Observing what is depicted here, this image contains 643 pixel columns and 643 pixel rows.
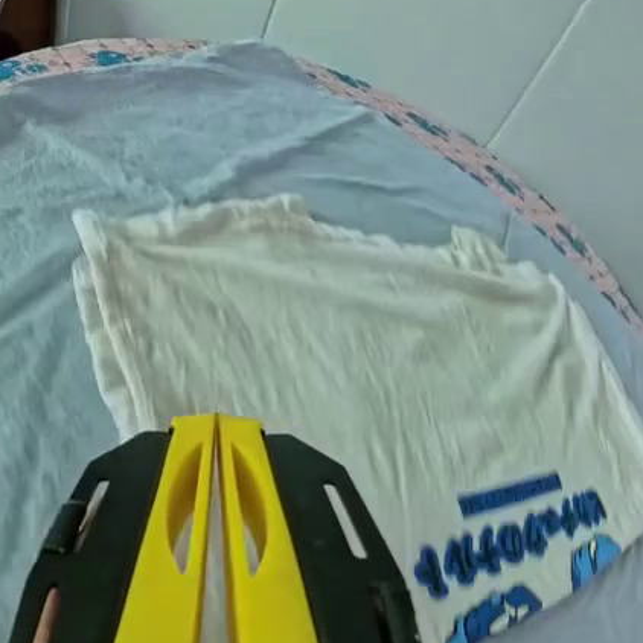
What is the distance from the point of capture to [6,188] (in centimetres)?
28.4

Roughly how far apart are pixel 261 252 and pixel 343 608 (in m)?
0.288

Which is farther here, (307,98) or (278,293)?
(307,98)

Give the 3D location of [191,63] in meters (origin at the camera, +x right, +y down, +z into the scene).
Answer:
(-0.156, -0.370, 0.544)

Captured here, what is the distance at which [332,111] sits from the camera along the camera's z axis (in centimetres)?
63.0

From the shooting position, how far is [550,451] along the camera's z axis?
1.138 ft

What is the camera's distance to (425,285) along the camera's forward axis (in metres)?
0.408

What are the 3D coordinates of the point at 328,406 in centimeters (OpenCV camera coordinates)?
(0.5, 5.1, 26.6)

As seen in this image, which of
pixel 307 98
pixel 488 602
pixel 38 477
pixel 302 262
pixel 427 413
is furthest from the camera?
pixel 307 98

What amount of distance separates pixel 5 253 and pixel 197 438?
24.4cm

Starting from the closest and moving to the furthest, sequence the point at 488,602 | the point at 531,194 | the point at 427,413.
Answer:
1. the point at 488,602
2. the point at 427,413
3. the point at 531,194

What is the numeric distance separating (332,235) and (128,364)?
0.763 ft

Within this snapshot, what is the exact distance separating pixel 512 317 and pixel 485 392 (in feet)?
0.464

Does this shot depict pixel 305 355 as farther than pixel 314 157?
No

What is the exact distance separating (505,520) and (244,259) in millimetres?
265

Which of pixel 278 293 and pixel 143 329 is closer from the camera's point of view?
pixel 143 329

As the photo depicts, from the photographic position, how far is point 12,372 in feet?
0.643

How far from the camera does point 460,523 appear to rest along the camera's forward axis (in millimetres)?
258

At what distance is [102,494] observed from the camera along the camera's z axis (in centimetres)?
7.7

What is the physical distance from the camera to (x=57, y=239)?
10.59 inches

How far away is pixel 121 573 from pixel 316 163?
19.10 inches

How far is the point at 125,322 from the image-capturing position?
0.777 feet

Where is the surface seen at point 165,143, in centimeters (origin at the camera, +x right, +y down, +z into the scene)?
(-14.4, -18.3, 40.1)
